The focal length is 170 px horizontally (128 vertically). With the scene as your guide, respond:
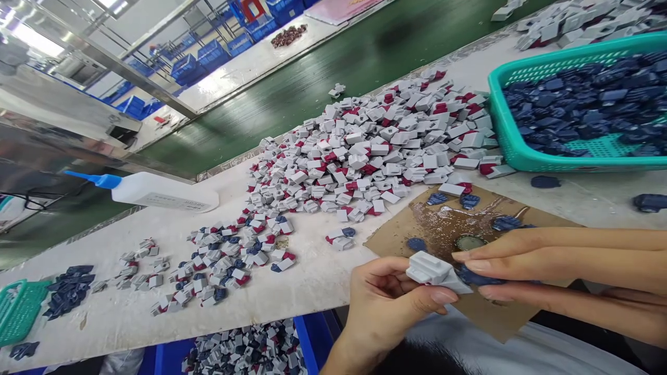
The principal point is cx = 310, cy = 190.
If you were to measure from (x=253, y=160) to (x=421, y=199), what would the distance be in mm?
363

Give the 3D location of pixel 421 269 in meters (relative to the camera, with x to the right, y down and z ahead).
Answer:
(0.079, 0.075, 0.118)

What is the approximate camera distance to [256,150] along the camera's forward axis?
41.5 cm

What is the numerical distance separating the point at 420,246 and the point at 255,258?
0.789 feet

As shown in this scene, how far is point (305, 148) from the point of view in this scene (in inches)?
11.61

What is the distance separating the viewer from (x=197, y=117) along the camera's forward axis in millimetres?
659

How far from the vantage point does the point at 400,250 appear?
0.707ft

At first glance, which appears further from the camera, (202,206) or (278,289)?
(202,206)

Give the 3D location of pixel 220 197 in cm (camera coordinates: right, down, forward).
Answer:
(-21.7, 2.3, 39.7)

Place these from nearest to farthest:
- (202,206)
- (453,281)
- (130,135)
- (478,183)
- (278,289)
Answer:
(453,281)
(478,183)
(278,289)
(202,206)
(130,135)

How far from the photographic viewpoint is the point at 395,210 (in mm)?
242

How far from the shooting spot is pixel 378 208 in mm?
239

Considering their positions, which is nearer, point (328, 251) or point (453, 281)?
point (453, 281)

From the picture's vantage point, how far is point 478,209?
207 mm

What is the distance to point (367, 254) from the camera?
231mm

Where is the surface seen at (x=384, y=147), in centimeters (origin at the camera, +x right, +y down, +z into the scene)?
(10.7, -8.1, 23.9)

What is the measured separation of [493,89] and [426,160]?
0.138m

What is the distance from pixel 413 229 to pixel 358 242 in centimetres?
7.7

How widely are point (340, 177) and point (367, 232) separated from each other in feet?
0.379

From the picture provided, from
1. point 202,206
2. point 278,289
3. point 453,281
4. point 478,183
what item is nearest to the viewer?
point 453,281

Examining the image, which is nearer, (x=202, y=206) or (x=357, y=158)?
(x=357, y=158)

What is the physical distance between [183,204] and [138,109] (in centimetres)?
245.2

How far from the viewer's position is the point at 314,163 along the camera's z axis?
10.20 inches
